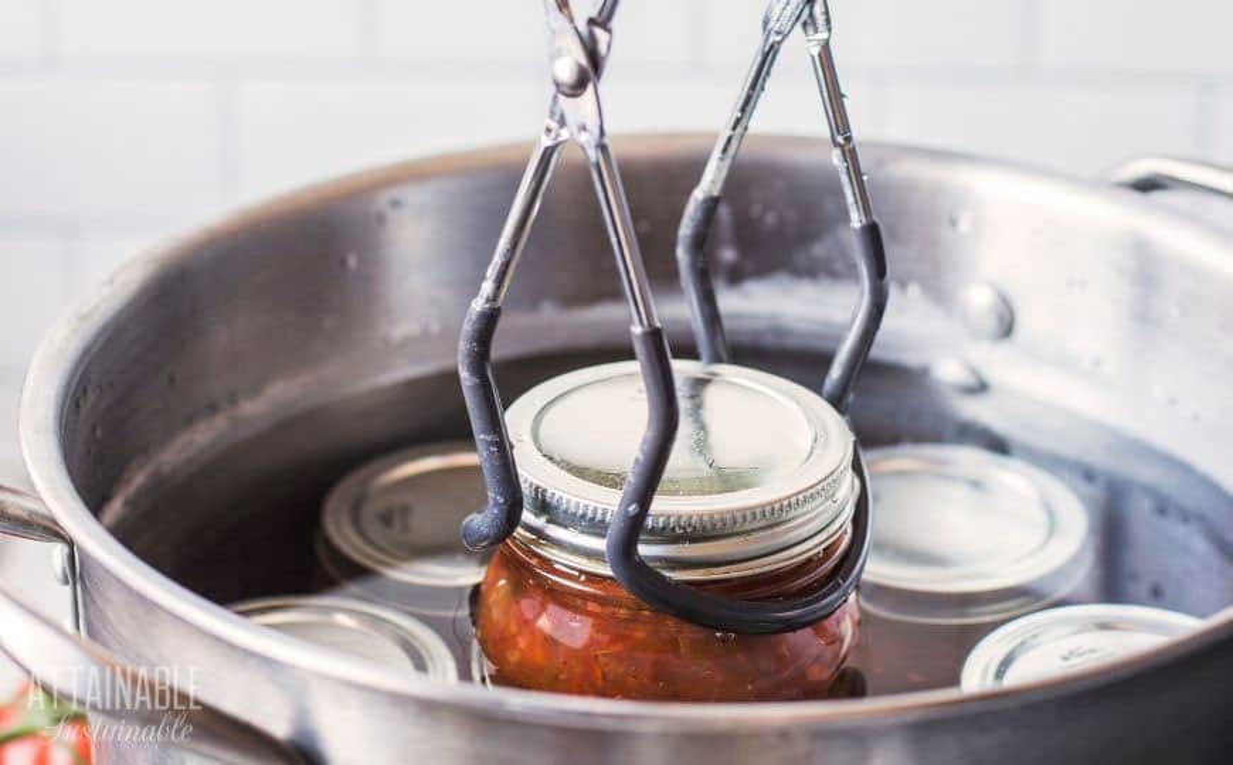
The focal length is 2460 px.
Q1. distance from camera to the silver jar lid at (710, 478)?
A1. Around 50.8 cm.

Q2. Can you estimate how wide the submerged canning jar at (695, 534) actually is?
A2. Looks like 8.4 cm.

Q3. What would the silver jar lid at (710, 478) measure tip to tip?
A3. About 7.1 cm, I think.

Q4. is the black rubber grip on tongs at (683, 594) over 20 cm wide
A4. No.

